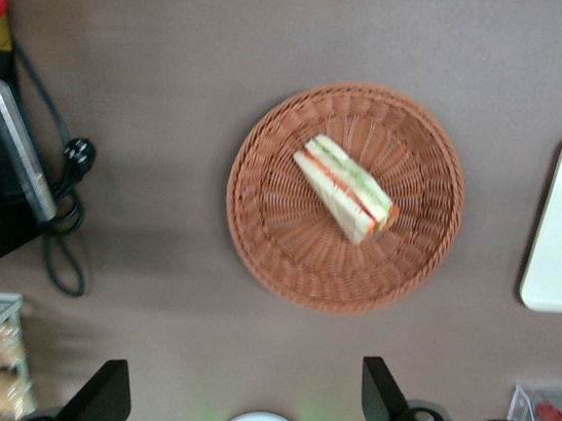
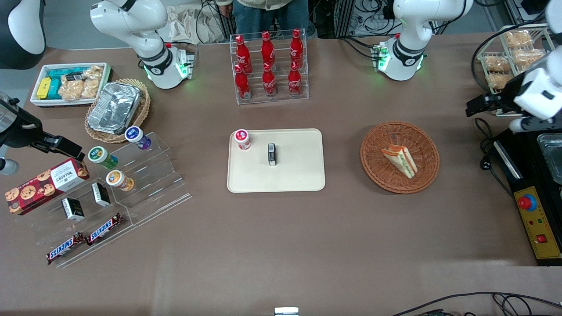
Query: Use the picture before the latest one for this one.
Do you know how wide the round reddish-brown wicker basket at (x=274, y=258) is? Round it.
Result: 29 cm
